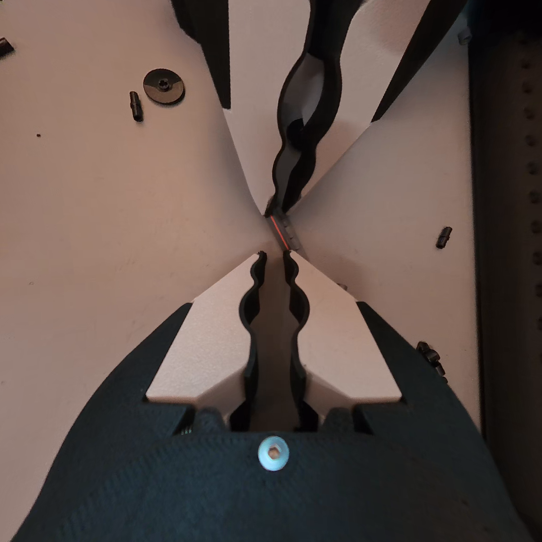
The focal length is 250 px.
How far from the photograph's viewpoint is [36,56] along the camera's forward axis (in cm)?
15.4

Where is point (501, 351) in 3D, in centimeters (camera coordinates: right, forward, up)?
(15.1, 15.8, -5.3)

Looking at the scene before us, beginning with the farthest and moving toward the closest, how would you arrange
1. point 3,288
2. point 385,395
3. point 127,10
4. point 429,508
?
point 127,10
point 3,288
point 385,395
point 429,508

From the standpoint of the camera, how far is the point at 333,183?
0.565ft

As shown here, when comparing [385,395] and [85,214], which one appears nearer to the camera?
[385,395]

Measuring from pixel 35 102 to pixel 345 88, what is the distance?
17.4cm

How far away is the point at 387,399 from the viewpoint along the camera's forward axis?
0.200 ft

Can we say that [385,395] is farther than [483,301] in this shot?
No

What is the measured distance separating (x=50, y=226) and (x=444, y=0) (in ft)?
0.642

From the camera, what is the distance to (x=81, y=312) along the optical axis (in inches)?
5.32

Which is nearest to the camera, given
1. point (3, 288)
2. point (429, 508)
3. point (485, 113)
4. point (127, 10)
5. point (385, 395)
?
point (429, 508)

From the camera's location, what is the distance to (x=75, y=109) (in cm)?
15.3

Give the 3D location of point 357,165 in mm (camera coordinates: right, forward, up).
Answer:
(61, 177, 74)

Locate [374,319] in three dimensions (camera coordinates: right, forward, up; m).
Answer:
(0.036, 0.085, -0.017)

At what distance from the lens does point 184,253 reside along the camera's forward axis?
5.87 inches

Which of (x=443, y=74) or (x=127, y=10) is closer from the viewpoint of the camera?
(x=127, y=10)

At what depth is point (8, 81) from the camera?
150 millimetres

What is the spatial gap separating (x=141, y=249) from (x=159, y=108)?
0.090 m

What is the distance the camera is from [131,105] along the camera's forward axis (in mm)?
154

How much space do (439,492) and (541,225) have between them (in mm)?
211

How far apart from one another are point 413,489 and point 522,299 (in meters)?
0.181

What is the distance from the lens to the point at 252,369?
69 mm

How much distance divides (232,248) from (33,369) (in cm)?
11.9
